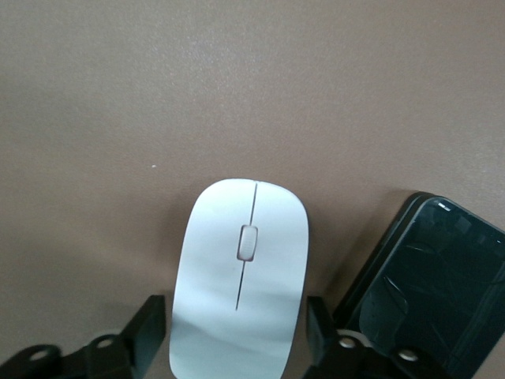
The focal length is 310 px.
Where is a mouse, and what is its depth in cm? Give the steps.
Location: (241, 272)
Endpoints: (178, 273), (302, 292)
Size in pixels = sqrt((302 - 178)**2 + (292 - 273)**2) = 125 px
True size ~ 5.9 cm
Distance = focal length * true size / size in pixels = 310 * 5.9 / 125 = 14.6 cm
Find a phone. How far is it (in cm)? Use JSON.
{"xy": [427, 291], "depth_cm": 14.2}
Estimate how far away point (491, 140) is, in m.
0.152
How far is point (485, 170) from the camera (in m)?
0.154
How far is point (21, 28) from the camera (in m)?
0.140
